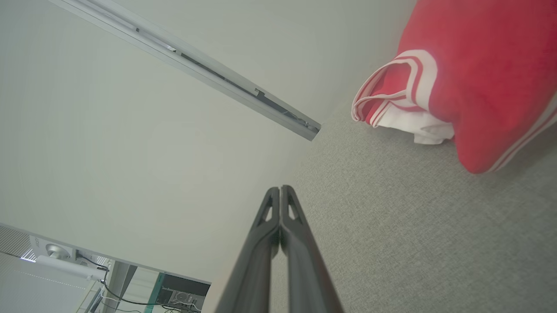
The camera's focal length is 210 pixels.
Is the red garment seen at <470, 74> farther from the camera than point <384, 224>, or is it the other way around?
point <384, 224>
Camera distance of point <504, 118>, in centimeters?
12.4
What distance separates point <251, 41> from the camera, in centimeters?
62.4
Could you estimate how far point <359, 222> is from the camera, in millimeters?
243
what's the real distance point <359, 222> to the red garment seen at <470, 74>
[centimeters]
16.4
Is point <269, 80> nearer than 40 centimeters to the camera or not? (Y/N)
N
